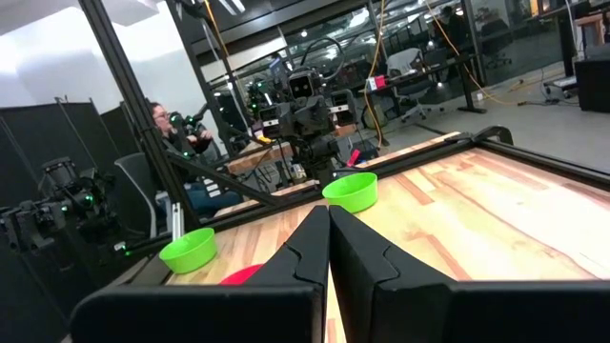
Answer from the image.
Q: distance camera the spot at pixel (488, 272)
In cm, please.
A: 34.9 cm.
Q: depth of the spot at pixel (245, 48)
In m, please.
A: 3.502 m.
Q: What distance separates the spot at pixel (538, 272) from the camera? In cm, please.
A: 32.5 cm.
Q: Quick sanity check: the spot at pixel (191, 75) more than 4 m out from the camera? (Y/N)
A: N.
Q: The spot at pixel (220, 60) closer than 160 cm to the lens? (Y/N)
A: N.
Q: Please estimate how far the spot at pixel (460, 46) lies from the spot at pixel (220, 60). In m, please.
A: 2.775 m.
